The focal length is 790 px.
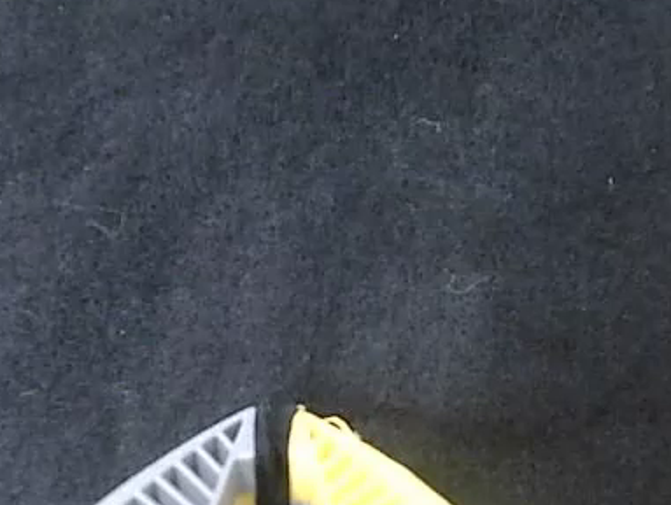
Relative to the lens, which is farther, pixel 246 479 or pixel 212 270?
pixel 212 270

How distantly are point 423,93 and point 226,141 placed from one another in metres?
0.036

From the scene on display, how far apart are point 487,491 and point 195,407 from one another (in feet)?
0.169

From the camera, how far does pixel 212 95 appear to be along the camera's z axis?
14.4 centimetres

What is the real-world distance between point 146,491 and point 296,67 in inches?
3.12

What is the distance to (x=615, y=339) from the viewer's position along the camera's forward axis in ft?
0.453

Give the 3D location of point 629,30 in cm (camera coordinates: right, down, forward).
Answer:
(5.2, -3.9, 14.8)

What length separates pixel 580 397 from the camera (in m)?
0.136

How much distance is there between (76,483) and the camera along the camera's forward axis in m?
0.132

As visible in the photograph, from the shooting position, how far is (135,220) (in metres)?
0.140

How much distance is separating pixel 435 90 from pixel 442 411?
57 millimetres

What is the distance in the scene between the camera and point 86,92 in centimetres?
14.4

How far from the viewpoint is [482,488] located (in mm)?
133

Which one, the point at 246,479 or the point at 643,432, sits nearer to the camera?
the point at 246,479

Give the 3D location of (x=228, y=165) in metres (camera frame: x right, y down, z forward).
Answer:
(-0.019, -0.015, 0.142)

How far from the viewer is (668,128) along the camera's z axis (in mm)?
144

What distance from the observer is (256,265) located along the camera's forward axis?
0.461 feet

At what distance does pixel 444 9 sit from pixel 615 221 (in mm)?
49

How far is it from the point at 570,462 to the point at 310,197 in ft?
0.208

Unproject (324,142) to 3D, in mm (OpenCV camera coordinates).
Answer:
(-2, -19, 143)
